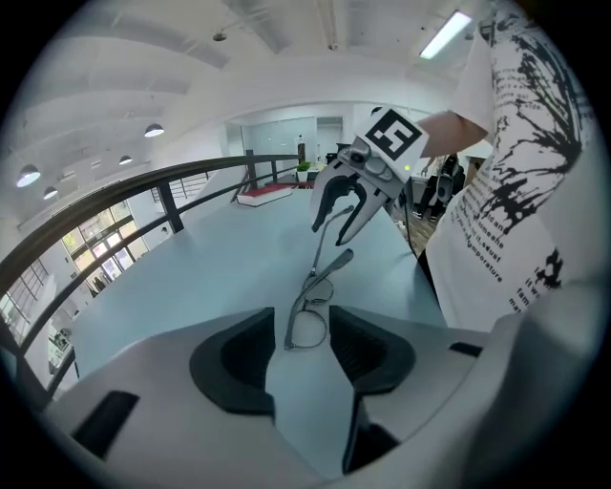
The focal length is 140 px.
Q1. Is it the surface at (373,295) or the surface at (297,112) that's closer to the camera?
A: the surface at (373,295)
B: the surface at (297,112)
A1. A: the surface at (373,295)

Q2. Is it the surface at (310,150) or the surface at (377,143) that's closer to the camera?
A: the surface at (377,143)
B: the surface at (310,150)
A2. A: the surface at (377,143)

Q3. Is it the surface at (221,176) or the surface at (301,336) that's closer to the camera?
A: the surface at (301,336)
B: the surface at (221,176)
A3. A: the surface at (301,336)

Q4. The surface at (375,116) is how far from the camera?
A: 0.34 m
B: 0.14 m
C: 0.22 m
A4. B: 0.14 m

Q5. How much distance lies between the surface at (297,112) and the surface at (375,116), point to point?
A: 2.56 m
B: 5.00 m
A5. B: 5.00 m

